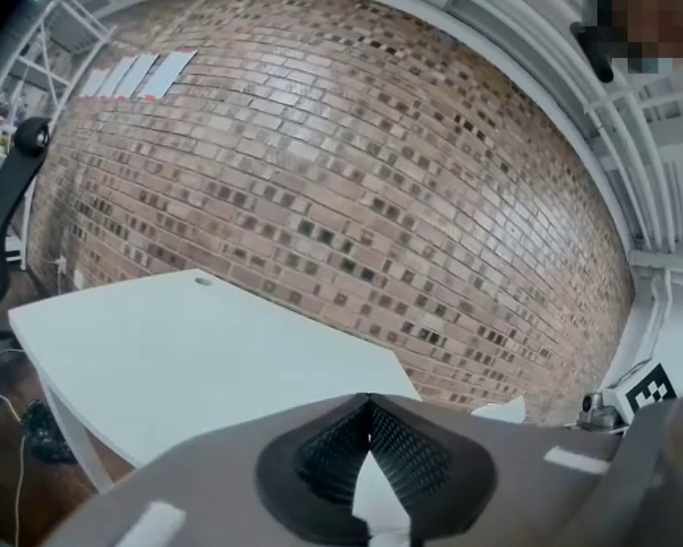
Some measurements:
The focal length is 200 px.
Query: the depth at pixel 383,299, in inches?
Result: Close to 27.9 inches.
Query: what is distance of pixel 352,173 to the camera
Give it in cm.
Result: It's roughly 66.5 centimeters from the lens.
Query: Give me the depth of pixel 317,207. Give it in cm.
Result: About 67.1 centimeters.
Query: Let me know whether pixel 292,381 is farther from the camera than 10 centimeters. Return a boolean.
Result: true
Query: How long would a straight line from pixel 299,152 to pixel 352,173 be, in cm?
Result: That's roughly 19.9 centimeters.
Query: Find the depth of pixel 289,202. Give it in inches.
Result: Looks like 26.2 inches.
